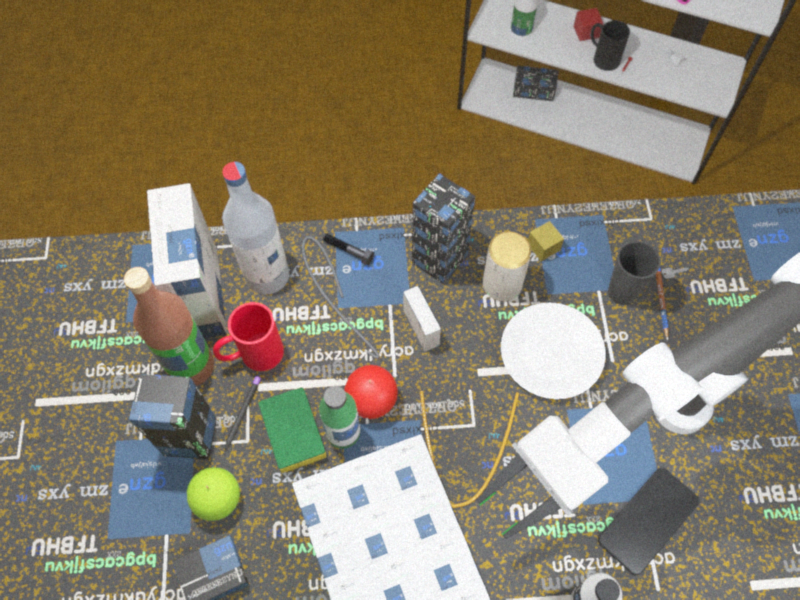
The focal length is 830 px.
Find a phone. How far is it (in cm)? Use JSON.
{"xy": [648, 521], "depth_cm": 120.9}
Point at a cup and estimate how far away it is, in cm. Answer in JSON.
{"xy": [636, 264], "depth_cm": 134.3}
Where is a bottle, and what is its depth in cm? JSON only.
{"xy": [339, 417], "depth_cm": 115.7}
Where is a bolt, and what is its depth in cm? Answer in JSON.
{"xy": [350, 249], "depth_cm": 140.4}
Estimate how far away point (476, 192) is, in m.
2.453
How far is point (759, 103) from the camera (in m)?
2.594
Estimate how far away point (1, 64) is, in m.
2.688
